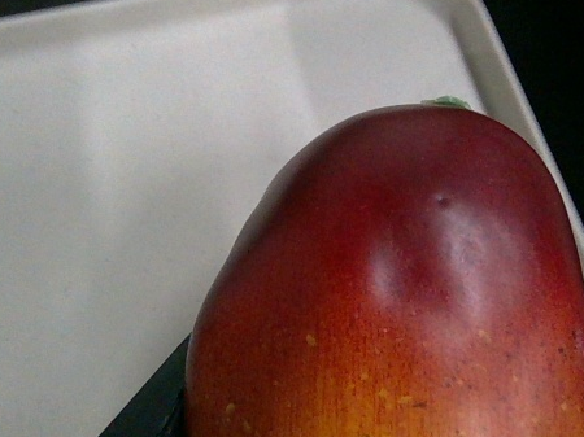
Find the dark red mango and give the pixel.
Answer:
[397, 327]
